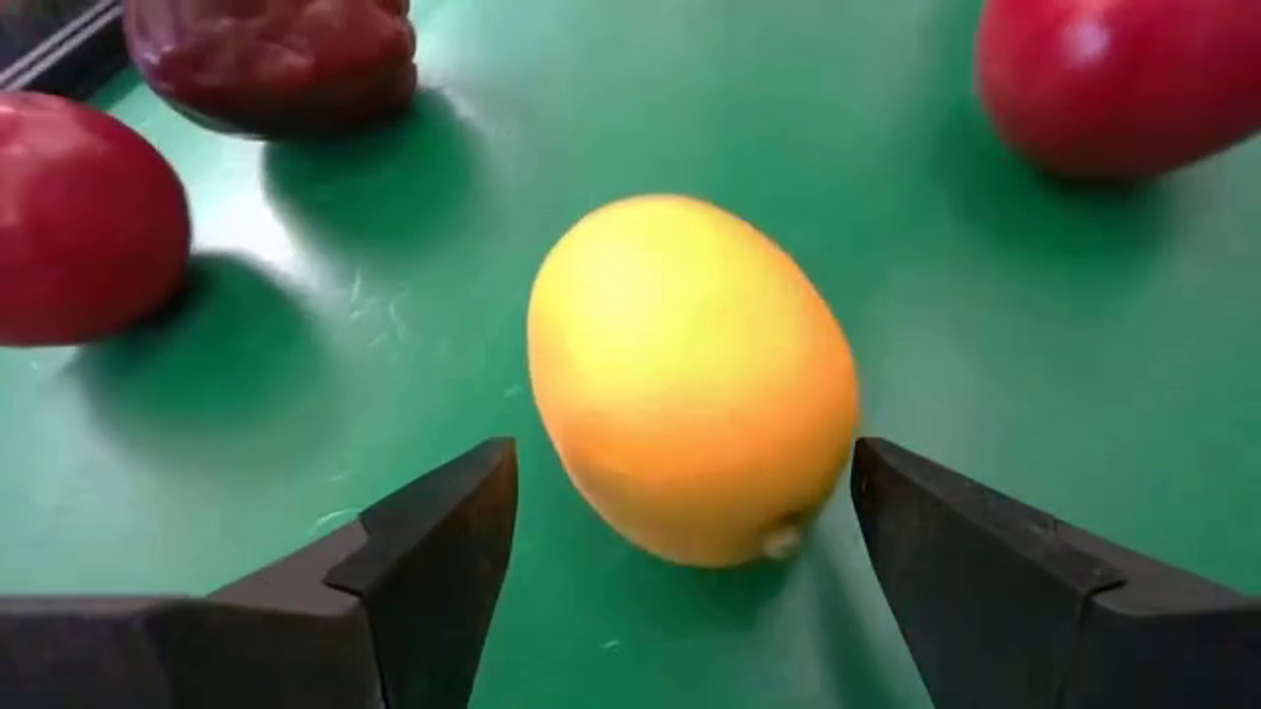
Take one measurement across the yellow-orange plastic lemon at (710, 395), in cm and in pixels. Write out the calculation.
Real size ≈ 6.4 cm
Endpoints: (535, 283), (838, 478)
Apparent size = √((838 − 535)² + (478 − 283)²) = 360 px
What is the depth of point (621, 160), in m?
0.198
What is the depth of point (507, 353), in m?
0.166
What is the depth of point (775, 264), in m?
0.111
